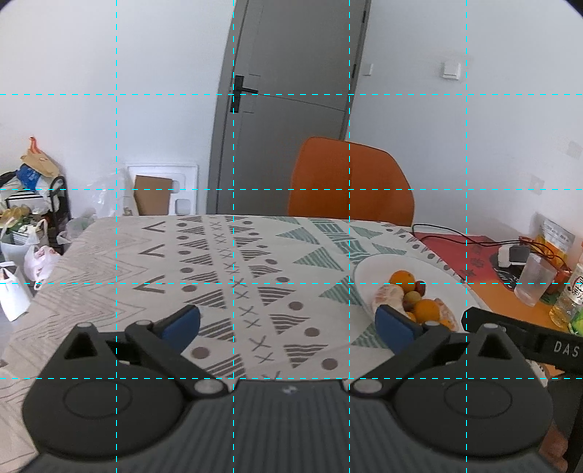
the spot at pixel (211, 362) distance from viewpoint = 23.7 centimeters
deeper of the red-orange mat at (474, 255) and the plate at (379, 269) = the red-orange mat
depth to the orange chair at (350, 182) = 88.6 centimeters
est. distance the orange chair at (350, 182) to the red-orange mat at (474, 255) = 46.8 centimeters
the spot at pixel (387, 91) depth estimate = 131.3 centimeters
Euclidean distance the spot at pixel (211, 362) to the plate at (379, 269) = 27.5 centimeters
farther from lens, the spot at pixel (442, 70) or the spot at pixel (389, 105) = the spot at pixel (389, 105)
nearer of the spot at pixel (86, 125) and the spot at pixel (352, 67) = the spot at pixel (86, 125)
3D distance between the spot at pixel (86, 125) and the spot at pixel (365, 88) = 178.6 centimeters
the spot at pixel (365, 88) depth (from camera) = 151.3 centimeters
